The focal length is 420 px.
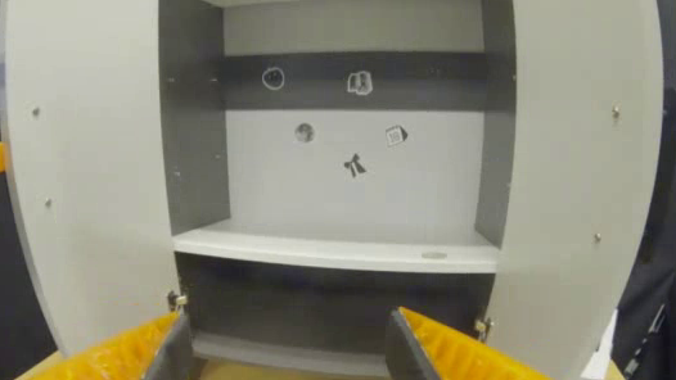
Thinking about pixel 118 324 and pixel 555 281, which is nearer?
pixel 555 281

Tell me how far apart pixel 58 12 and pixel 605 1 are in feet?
1.528

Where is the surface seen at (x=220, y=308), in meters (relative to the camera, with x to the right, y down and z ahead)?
(-0.243, 0.292, 0.822)

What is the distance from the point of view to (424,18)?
0.755 m

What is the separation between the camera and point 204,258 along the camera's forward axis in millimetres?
741

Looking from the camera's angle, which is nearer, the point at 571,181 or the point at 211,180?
the point at 571,181

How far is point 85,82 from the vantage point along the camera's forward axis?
1.186ft

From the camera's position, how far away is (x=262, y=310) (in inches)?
32.62

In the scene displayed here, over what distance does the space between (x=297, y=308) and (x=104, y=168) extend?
547mm

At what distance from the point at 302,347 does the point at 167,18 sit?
0.686 m

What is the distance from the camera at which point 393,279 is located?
88.8 centimetres

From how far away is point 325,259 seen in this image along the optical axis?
22.52 inches

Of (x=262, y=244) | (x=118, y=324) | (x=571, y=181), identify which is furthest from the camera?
(x=262, y=244)

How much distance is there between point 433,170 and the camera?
861mm

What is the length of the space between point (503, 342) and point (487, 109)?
1.634ft

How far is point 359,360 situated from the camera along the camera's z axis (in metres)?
0.687

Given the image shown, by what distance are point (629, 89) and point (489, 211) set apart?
1.805ft

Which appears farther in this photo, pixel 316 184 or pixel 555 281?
pixel 316 184

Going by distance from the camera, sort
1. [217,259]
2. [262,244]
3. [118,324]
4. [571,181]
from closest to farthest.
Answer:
[571,181] → [118,324] → [262,244] → [217,259]

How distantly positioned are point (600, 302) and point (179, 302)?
619 mm

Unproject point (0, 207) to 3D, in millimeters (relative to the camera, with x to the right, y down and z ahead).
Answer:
(-834, 68, 779)

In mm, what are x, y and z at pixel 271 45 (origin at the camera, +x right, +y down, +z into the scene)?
(-135, -345, 812)

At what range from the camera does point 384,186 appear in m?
0.889
